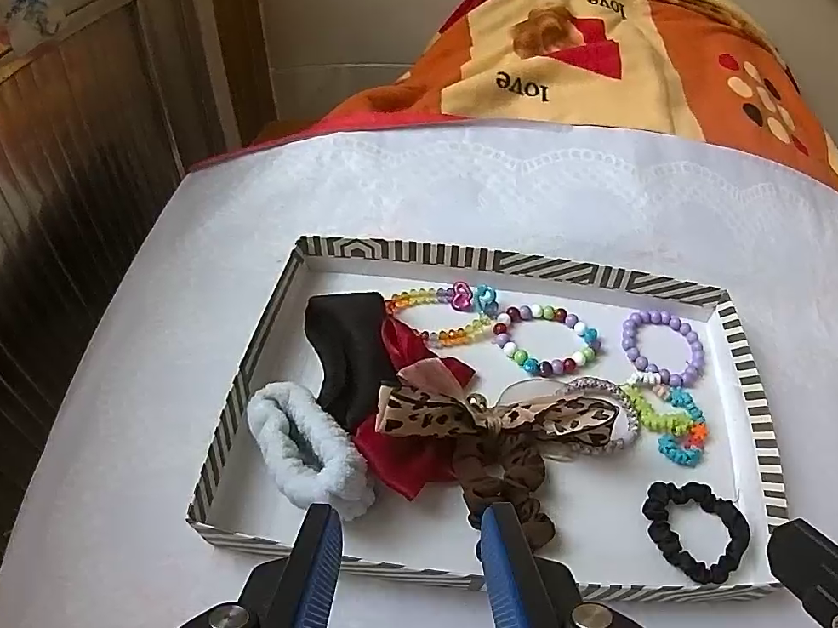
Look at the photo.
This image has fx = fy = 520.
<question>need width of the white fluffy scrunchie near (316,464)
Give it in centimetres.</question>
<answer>My estimate is 4.3 centimetres.</answer>
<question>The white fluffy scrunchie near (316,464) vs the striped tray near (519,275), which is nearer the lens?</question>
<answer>It looks like the white fluffy scrunchie is nearer.</answer>
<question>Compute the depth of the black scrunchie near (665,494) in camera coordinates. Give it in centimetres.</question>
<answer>Looks like 27.2 centimetres.</answer>
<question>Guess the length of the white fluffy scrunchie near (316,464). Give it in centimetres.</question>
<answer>I'd guess 8.7 centimetres.</answer>
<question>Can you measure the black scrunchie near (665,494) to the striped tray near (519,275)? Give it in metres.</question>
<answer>Around 0.188 metres, point to point.</answer>
